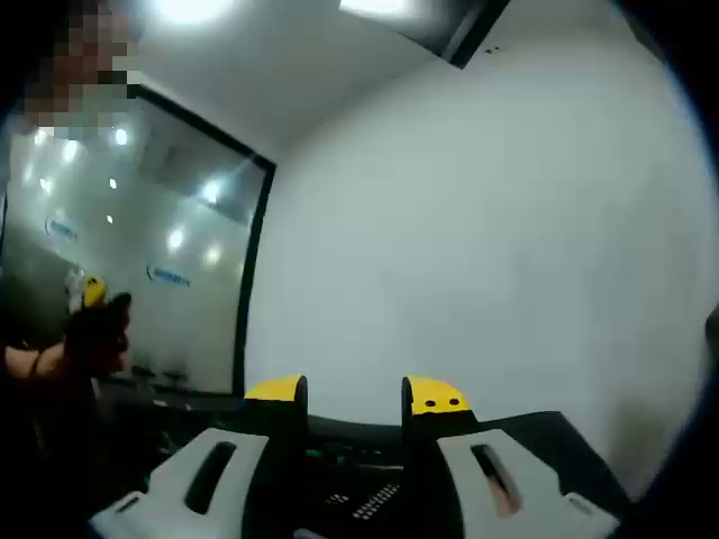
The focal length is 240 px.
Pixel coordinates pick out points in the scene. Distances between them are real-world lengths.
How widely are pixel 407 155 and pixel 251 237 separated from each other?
3.276ft

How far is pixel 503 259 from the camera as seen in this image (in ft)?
1.719

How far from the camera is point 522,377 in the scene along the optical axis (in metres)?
0.413

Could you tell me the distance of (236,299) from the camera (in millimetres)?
1160

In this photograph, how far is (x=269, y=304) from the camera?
99.1 cm

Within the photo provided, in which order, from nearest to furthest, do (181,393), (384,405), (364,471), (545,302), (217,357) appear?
(364,471) → (545,302) → (384,405) → (181,393) → (217,357)

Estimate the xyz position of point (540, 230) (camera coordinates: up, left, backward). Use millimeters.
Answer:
(104, -479, -479)

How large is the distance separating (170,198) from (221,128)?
65.7 centimetres

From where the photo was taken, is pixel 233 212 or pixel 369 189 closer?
pixel 369 189

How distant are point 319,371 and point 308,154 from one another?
1.129m

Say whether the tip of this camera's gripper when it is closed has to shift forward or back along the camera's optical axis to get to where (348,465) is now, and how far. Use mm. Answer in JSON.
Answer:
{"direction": "forward", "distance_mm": 135}

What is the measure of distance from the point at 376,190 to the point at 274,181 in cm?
84.8

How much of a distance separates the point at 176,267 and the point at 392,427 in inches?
43.75

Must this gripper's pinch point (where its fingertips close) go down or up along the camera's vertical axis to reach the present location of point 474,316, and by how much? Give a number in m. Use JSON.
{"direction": "down", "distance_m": 0.057}

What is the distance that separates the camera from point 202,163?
1.112 meters

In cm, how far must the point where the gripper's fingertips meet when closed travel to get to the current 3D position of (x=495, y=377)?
49.3

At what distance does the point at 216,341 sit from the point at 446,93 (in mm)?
1599

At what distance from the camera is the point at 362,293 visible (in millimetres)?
737

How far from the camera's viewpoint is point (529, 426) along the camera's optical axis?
0.309 m

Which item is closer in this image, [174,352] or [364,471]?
[364,471]

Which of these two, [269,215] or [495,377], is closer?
[495,377]

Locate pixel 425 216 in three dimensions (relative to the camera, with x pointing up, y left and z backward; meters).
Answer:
(0.166, -0.207, -0.693)

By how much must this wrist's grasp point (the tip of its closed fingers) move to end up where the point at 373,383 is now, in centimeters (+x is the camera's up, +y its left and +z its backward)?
(-26.4, -3.5, -49.1)

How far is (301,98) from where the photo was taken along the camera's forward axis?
1.163 metres

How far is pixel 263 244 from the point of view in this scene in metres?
1.182

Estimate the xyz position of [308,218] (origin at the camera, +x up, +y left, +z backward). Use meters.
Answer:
(0.230, 0.215, -1.018)

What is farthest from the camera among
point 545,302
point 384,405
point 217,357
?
point 217,357
